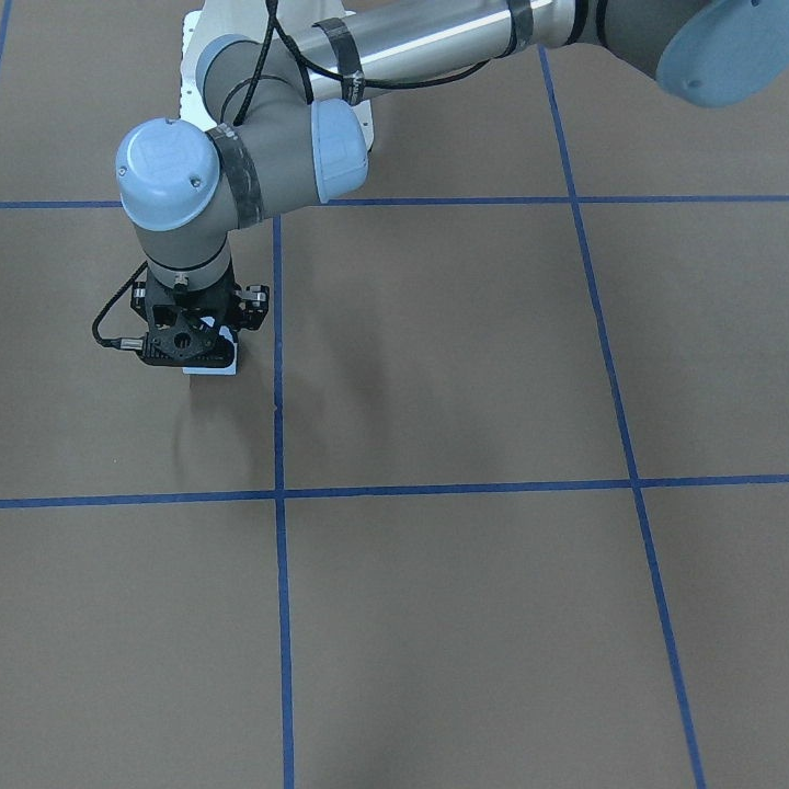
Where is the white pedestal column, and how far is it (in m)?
(260, 20), 0.910 m
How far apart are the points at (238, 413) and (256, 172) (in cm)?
35.7
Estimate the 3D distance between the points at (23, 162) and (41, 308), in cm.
22.9
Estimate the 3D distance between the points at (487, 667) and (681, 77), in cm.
57.9
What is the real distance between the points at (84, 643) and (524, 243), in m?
0.711
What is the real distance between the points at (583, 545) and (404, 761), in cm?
29.4
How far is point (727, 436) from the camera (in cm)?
88.7
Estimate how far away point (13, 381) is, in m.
0.877
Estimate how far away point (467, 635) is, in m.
0.780
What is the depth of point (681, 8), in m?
0.627
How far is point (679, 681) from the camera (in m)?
0.771
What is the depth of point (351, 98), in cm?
70.3
